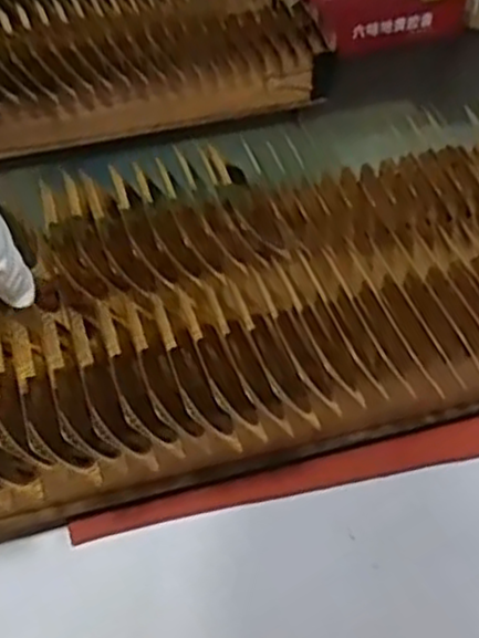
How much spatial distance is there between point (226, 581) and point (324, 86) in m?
0.472

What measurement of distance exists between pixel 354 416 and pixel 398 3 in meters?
0.545

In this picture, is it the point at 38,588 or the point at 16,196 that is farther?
the point at 16,196

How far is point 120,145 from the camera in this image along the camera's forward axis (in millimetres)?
693

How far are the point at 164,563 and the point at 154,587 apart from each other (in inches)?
0.58

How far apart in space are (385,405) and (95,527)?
0.562 ft

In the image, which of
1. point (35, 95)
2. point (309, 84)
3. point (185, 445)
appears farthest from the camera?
point (309, 84)

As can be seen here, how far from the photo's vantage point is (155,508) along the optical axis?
0.438m

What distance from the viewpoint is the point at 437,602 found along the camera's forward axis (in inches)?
15.75

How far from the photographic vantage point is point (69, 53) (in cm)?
61.4

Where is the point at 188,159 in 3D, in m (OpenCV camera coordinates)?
(-0.041, -0.127, 0.670)

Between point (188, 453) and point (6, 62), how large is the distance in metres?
0.357

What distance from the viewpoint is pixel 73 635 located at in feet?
1.276

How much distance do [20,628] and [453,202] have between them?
36.0cm

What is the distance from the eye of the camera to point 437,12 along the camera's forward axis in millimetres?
844

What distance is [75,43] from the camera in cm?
61.2

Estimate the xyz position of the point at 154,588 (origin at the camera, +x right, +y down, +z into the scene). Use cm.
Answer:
(-4.4, 13.9, 40.1)

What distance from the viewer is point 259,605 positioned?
0.392 metres

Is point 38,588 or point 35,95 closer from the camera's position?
point 38,588

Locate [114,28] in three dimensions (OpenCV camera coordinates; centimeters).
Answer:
(-9.0, -20.8, 61.0)

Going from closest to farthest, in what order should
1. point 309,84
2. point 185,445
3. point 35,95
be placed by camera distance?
point 185,445 < point 35,95 < point 309,84

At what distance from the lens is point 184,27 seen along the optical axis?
63.1cm

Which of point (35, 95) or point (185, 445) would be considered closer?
point (185, 445)
